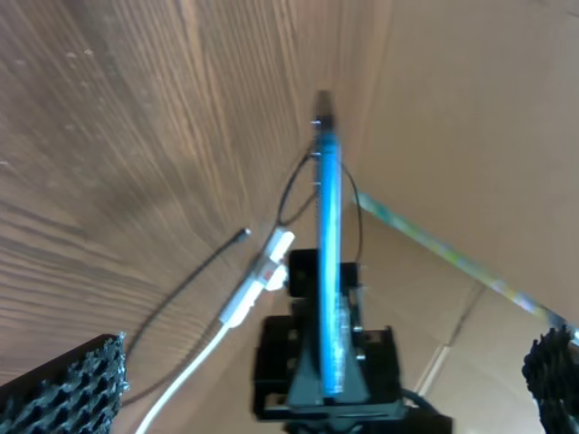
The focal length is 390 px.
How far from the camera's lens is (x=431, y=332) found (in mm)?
1030

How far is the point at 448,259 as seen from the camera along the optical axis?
1.110 metres

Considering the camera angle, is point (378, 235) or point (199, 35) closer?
point (199, 35)

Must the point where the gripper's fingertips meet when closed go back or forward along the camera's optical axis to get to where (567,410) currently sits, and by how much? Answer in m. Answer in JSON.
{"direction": "back", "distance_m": 0.020}

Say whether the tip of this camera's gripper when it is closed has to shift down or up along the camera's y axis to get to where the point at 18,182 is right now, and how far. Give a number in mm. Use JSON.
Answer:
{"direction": "up", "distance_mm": 55}

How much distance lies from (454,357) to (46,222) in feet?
3.314

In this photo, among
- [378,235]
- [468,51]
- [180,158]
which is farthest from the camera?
[378,235]

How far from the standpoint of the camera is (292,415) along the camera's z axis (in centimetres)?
25.4

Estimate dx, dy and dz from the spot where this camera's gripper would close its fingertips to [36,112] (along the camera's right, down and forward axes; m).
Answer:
(-0.151, -0.094, 0.140)

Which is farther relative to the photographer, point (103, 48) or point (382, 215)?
point (382, 215)

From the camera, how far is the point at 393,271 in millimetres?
1100

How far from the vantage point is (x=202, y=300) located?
0.611 metres

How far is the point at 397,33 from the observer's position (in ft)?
2.102

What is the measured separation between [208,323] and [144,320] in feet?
0.703

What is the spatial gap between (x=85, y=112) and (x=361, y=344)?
237 mm

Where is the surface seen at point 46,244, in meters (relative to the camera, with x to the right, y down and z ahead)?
(-0.176, 0.020, 0.296)

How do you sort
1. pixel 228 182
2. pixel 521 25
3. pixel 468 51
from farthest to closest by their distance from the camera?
1. pixel 468 51
2. pixel 521 25
3. pixel 228 182

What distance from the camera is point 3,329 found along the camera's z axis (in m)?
0.307

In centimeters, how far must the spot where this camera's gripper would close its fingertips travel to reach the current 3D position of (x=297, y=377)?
14.7

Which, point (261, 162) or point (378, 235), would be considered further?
point (378, 235)

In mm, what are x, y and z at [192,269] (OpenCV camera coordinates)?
(-126, 69, 523)

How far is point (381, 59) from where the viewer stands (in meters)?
0.693

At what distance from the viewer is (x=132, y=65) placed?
270mm

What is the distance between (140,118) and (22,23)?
104mm

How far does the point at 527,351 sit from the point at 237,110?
1040 mm

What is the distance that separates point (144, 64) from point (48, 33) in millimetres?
68

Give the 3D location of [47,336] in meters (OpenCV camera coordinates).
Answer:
(-0.211, 0.105, 0.356)
